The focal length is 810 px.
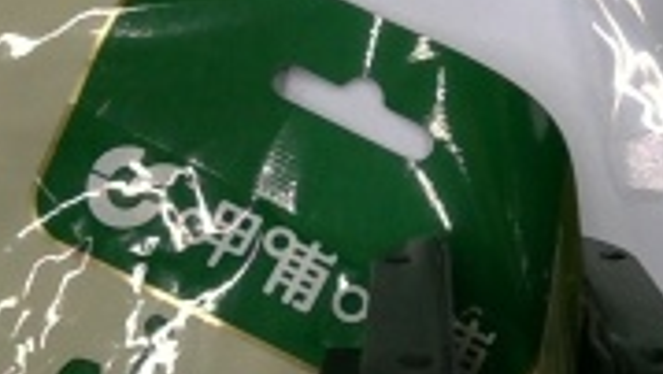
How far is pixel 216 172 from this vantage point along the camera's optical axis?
0.113 metres

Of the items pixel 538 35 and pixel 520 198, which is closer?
pixel 520 198

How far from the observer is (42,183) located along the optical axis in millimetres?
117

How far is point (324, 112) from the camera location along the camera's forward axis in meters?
0.114

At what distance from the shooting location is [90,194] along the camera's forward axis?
0.116 metres

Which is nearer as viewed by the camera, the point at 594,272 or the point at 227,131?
the point at 594,272

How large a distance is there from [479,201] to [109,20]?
0.196 feet

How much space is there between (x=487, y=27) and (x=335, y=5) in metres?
0.021

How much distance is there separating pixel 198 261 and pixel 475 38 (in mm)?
49

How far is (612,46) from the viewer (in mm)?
109

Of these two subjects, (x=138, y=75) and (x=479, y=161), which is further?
(x=138, y=75)

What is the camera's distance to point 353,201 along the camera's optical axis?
0.100m

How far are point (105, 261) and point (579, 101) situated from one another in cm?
6.9

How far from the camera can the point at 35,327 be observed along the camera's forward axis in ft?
0.379

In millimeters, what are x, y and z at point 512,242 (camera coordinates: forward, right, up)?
(89, 21, -6)

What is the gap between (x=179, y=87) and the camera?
116 mm

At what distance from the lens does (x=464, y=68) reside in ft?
0.359

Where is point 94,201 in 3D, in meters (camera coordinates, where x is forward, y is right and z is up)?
(0.116, -0.032, -0.002)

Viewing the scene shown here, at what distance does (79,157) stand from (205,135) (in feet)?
0.059

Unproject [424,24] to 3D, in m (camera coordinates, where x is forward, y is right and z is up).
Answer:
(0.115, 0.013, 0.023)
